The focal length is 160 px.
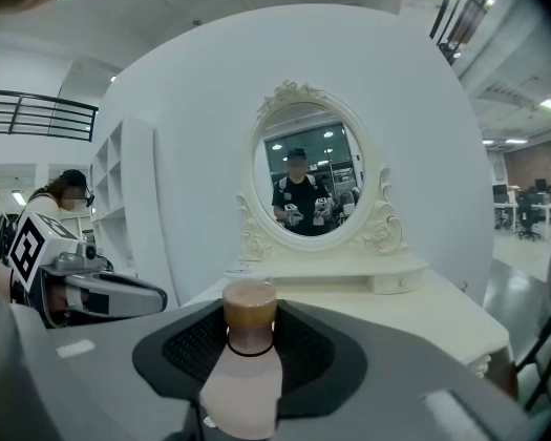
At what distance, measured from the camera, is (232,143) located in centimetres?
71.4

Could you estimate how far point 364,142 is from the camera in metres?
0.526

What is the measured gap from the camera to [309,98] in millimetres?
558

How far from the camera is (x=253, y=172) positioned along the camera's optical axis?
2.248 feet

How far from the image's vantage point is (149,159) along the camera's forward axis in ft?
2.872

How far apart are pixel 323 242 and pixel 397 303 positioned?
0.325m

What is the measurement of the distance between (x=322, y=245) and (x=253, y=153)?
1.579ft

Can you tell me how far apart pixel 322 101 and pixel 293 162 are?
0.276 meters

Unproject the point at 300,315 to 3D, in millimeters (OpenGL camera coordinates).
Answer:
(15, -52, -80)

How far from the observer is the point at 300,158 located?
2.090 ft

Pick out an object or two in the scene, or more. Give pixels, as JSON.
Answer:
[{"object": "oval mirror", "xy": [313, 174]}, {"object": "bottle", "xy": [244, 390]}]

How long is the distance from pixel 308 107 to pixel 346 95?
0.166 meters

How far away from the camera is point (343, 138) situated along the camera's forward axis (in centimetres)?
57.5

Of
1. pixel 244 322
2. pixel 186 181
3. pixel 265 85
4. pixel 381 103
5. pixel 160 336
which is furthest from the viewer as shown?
pixel 186 181

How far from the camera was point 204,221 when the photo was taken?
0.822m

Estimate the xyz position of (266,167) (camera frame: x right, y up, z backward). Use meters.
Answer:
(-0.039, 0.232, -0.677)

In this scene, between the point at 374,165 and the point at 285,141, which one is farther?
the point at 285,141

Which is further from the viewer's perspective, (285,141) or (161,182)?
(161,182)
